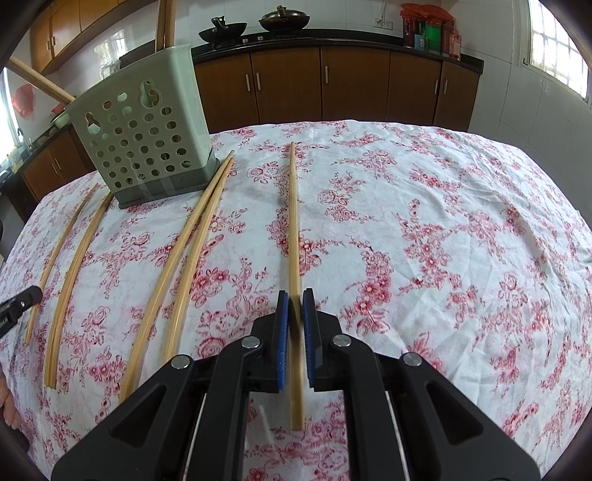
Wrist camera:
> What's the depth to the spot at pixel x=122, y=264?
~15.1 centimetres
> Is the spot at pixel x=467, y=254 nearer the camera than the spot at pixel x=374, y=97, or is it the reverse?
The spot at pixel x=467, y=254
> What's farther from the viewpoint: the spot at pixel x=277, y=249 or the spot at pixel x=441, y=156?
The spot at pixel x=441, y=156
